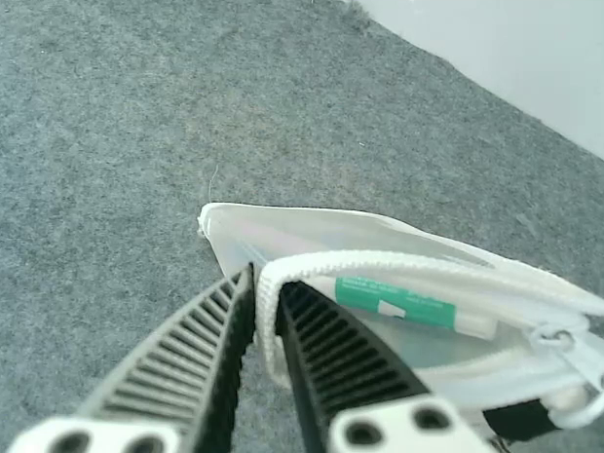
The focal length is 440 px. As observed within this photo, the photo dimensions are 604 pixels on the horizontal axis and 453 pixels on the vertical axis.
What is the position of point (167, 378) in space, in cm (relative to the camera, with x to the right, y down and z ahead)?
(-2.8, 3.2, 9.2)

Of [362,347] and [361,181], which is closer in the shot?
[362,347]

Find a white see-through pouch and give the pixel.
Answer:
(403, 255)

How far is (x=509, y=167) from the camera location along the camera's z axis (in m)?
0.36

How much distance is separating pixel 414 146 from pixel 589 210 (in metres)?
0.15

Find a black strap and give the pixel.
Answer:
(525,420)

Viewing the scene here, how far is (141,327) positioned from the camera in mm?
262

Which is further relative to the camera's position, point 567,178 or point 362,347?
point 567,178

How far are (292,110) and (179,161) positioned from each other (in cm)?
9.8

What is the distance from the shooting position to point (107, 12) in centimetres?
36.7

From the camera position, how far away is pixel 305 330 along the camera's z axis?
0.11 metres

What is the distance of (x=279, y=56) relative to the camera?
0.37 m

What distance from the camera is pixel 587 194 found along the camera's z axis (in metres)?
0.36

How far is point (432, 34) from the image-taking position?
0.44 metres

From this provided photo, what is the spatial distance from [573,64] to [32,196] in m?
0.44

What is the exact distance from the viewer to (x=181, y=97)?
1.104 ft

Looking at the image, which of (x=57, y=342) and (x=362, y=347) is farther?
(x=57, y=342)

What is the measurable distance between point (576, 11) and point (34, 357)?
46.6cm

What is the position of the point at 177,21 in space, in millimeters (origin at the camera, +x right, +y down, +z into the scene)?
(-104, -171, 372)
